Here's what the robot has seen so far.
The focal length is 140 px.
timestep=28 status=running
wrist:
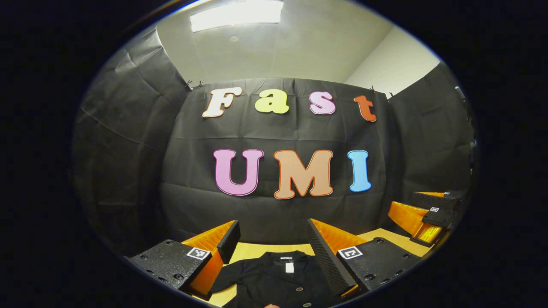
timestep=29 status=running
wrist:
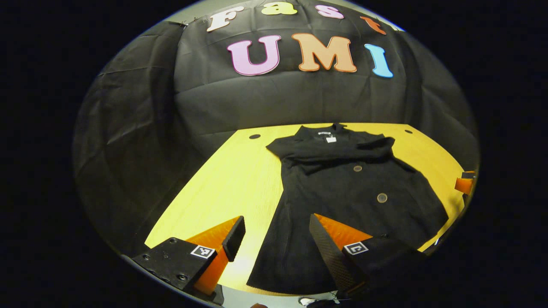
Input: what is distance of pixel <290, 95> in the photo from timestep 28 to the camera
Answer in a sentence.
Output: Looking through the camera, pixel <290, 95> in the photo from timestep 28 is about 849 millimetres away.
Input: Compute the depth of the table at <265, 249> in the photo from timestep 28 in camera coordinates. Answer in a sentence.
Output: The range from the camera to the table at <265, 249> in the photo from timestep 28 is 545 millimetres.
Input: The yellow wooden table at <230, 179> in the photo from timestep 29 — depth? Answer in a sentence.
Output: The distance from the camera to the yellow wooden table at <230, 179> in the photo from timestep 29 comes out to 322 millimetres.
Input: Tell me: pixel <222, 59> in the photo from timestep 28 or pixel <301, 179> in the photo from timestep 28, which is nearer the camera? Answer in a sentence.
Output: Of pixel <222, 59> in the photo from timestep 28 and pixel <301, 179> in the photo from timestep 28, the shallower in depth is pixel <301, 179> in the photo from timestep 28.
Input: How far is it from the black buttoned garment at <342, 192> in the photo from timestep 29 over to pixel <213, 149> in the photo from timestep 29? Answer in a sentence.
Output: Taking depth into account, the black buttoned garment at <342, 192> in the photo from timestep 29 and pixel <213, 149> in the photo from timestep 29 are 828 millimetres apart.
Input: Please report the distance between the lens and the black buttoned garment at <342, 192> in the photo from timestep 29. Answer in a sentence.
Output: The black buttoned garment at <342, 192> in the photo from timestep 29 has a depth from the camera of 226 millimetres.
